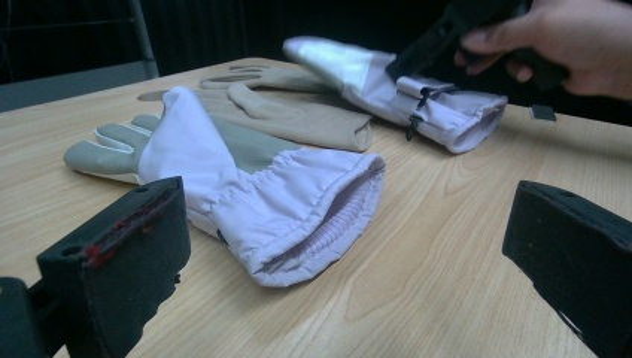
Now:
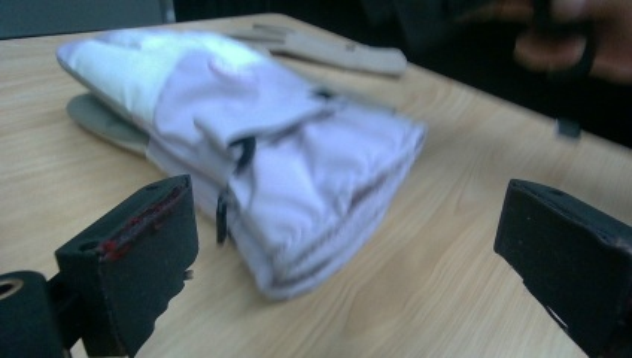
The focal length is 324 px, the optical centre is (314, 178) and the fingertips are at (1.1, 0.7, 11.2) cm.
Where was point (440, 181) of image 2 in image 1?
[427, 169]
